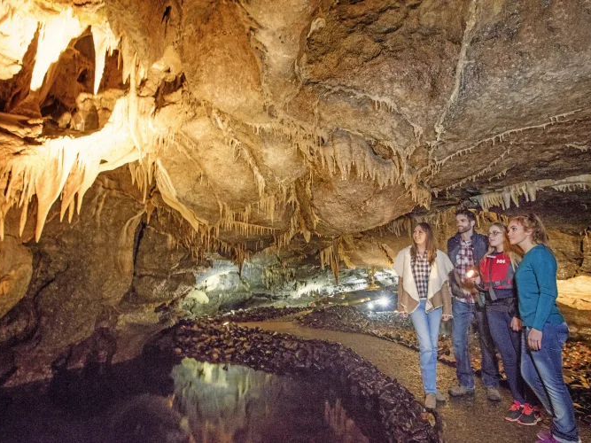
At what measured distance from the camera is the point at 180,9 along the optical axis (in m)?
3.76

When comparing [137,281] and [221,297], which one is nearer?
[137,281]

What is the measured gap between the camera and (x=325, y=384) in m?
6.08

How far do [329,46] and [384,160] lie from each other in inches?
82.4

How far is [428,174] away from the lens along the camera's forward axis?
17.3ft

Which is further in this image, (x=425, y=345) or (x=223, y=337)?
(x=223, y=337)

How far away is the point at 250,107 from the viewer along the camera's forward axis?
14.4ft

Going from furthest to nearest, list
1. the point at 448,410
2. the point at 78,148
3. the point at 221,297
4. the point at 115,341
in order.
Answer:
the point at 221,297
the point at 115,341
the point at 78,148
the point at 448,410

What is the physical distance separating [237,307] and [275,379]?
8793 millimetres

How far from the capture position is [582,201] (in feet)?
17.8

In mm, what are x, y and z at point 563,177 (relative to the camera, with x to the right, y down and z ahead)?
(4536, -739, 5036)

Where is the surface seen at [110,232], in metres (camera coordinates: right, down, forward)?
(-4.42, 0.27, 7.55)

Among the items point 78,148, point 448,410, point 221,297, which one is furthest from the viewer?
point 221,297

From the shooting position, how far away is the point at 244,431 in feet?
14.9

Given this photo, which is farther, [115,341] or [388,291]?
[388,291]

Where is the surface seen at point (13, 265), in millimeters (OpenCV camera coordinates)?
(-5522, 863, 6270)

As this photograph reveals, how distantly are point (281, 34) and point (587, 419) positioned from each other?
17.8ft

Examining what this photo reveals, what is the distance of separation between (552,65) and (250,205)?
5246 mm

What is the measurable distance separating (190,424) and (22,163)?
467cm

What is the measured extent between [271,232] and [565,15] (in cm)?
661

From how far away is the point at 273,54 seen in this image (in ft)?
12.0

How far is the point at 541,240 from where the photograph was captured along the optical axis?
2.91m

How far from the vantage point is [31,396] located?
6265 millimetres
